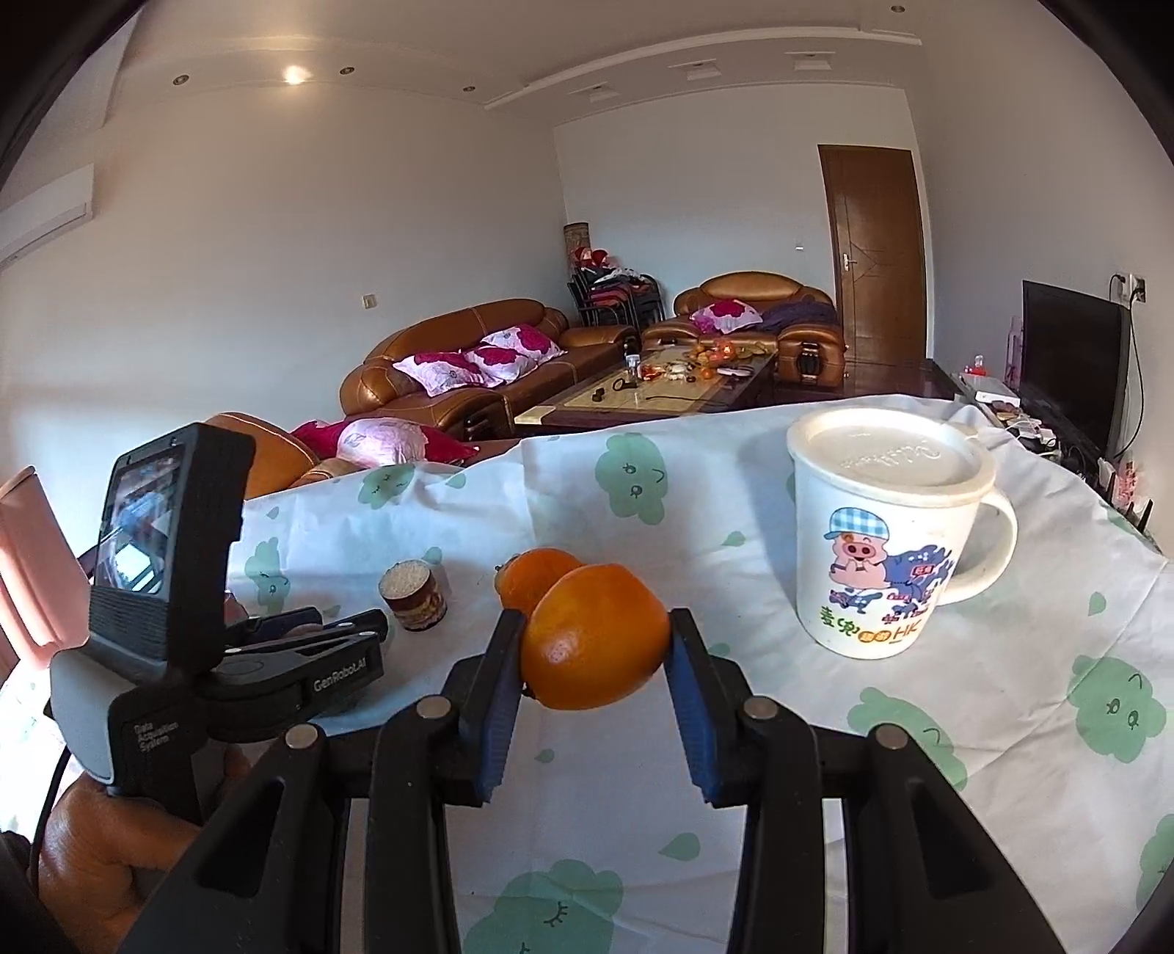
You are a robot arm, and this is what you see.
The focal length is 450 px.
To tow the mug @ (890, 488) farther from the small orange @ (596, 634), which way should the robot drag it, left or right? right
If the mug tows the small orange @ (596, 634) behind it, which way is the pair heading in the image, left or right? right
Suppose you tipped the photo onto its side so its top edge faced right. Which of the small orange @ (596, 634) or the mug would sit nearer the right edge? the mug
